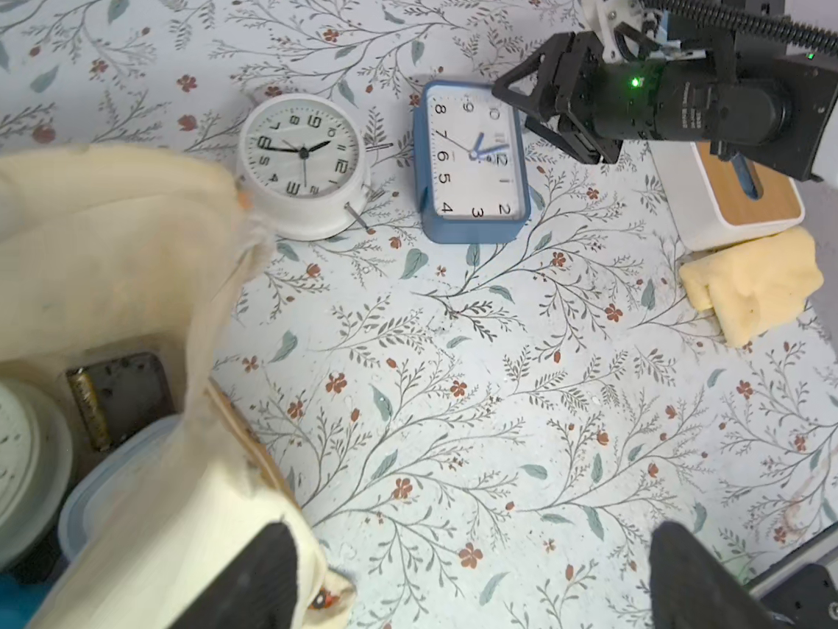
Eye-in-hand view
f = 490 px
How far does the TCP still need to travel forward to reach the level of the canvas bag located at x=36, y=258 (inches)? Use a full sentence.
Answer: Looking down the gripper's axis, the fingertips are behind the canvas bag located at x=36, y=258 by 5.9 inches.
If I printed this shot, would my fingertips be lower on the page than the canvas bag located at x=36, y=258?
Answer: Yes.
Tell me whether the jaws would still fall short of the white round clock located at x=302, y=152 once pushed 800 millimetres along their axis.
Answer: No
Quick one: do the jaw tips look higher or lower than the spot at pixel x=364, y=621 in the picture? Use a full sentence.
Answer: The jaw tips are higher in the picture.
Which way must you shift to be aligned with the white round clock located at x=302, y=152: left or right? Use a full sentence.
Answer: Relative to my fingers, the white round clock located at x=302, y=152 is on my left.
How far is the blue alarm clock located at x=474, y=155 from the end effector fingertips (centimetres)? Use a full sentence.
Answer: Measured from the fingertips, the blue alarm clock located at x=474, y=155 is 40.2 centimetres away.
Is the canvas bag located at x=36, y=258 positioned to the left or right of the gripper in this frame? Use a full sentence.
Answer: The lateral correction needed for the canvas bag located at x=36, y=258 is to the left.
